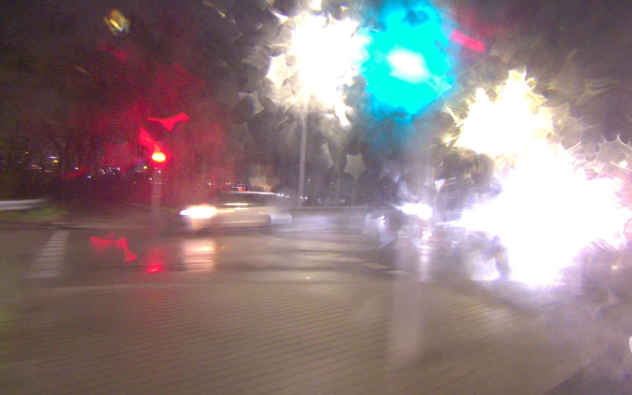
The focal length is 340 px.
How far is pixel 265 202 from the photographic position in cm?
1262

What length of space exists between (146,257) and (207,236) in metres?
3.58

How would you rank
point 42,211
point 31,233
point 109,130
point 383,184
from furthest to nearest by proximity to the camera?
point 383,184
point 109,130
point 42,211
point 31,233

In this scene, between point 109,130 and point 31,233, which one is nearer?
point 31,233

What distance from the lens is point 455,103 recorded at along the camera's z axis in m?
3.03

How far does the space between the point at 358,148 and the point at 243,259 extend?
18.7 meters

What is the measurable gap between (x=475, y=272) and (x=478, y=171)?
36470 mm

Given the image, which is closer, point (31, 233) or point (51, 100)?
point (31, 233)

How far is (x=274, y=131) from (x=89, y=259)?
32013mm

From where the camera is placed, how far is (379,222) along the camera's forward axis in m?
16.4

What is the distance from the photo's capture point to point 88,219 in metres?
13.7

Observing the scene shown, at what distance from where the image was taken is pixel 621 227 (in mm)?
18197

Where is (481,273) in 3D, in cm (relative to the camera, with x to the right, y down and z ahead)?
(317, 141, 652)

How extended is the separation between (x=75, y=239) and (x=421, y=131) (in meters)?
9.12

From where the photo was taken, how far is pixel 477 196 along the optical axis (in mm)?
39217

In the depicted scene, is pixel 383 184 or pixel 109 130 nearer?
pixel 109 130

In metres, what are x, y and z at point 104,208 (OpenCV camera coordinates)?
(-10.81, 0.56, 17.47)

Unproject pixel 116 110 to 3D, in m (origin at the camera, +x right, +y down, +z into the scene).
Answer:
(-11.19, -4.68, 19.23)

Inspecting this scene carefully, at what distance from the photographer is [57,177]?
4193 centimetres

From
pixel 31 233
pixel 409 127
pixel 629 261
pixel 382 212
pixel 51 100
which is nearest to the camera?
pixel 409 127

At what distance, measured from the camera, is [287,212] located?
1301 centimetres

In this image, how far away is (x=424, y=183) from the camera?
2933 millimetres

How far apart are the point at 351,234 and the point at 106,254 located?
7.10 metres
